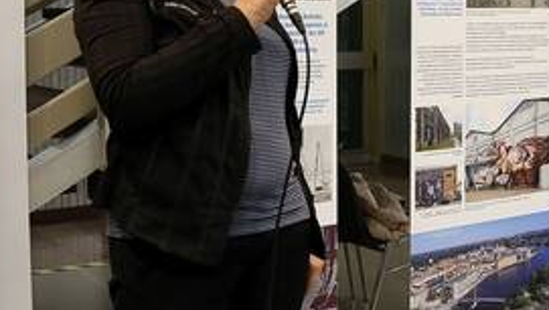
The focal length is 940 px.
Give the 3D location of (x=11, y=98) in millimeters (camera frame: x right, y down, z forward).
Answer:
(-674, -146, 2408)

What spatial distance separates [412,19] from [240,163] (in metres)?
1.87

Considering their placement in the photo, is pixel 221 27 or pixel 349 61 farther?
pixel 349 61

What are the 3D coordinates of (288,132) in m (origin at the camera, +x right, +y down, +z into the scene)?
(0.02, -0.04, 1.48)

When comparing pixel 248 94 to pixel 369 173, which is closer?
pixel 248 94

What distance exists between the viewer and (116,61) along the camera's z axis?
50.2 inches

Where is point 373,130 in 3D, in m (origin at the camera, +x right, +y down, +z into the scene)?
(0.86, -0.21, 8.17)

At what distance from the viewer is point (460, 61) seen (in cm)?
322

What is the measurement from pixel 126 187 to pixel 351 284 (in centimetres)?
311

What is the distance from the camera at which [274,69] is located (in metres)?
1.45

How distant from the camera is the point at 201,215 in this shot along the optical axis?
1.32m

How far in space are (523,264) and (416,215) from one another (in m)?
0.60

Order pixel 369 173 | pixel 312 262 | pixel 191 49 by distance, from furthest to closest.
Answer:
pixel 369 173 > pixel 312 262 > pixel 191 49

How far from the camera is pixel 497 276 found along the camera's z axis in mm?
3463

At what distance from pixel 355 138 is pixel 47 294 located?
4103 mm

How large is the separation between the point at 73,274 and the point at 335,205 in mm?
2329

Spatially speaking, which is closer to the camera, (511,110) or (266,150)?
(266,150)

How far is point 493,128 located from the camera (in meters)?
3.35

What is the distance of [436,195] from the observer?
10.6ft

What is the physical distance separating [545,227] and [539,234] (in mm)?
38

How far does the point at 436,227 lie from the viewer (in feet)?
10.7

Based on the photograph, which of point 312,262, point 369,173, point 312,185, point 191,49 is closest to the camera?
point 191,49

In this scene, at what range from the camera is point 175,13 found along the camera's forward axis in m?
1.33
